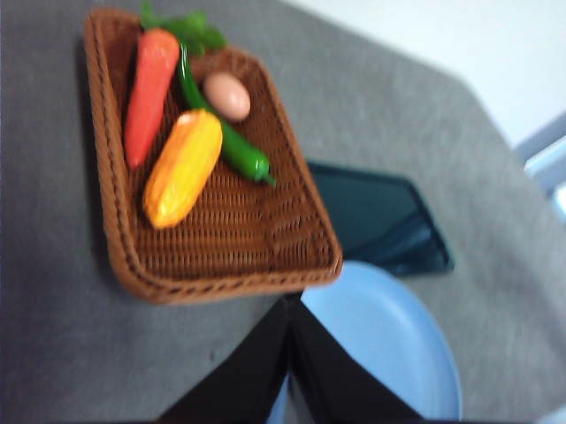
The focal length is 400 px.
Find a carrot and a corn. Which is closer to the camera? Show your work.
Carrot: at (147, 93), depth ≈ 36.5 cm
Corn: at (183, 167), depth ≈ 33.1 cm
Compare the depths: 33.1 < 36.5
Closer: corn
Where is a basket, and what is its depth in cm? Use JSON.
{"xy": [232, 265], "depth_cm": 36.3}
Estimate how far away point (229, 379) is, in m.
0.08
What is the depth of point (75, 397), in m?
0.26
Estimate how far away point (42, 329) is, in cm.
26.9
